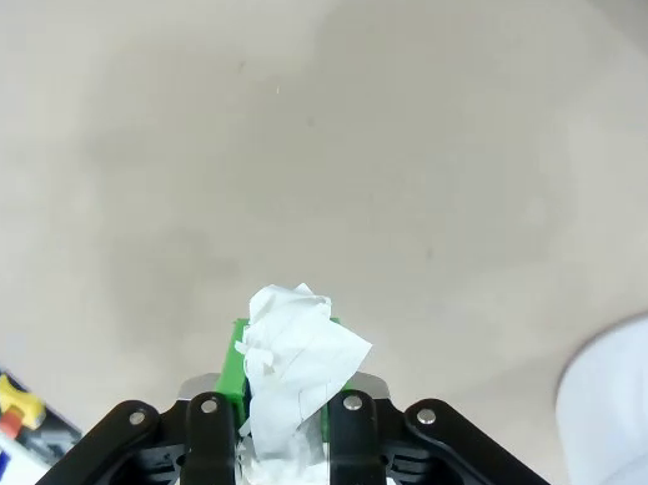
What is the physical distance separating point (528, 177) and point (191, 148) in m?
0.155

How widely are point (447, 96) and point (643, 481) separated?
20.8cm

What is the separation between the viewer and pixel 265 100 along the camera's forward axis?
18.4 cm

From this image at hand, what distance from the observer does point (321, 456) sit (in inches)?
4.36

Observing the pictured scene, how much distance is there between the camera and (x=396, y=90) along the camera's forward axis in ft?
0.579

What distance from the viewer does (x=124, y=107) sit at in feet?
0.627

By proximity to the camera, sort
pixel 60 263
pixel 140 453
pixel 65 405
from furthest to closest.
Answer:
pixel 65 405 → pixel 60 263 → pixel 140 453

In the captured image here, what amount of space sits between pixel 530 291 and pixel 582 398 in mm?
83

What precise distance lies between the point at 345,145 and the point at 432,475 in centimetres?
13.8

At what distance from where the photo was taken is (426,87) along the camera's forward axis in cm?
17.4

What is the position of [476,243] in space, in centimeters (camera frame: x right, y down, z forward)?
(7.5, 0.1, 21.5)

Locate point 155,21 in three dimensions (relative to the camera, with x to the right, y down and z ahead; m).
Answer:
(-0.071, -0.093, 0.167)

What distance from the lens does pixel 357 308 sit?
247mm

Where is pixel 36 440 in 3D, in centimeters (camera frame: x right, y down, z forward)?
(-50.1, 34.5, 62.8)

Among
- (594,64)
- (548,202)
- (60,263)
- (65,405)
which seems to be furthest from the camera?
(65,405)

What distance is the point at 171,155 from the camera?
20.4cm

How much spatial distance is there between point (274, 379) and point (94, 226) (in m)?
0.175

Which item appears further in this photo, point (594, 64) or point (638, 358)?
point (638, 358)

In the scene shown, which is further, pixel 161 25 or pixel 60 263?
pixel 60 263

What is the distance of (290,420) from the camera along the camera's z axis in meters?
0.108

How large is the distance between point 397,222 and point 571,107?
97 mm

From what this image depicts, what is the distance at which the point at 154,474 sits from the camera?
0.094 metres

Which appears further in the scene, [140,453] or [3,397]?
[3,397]
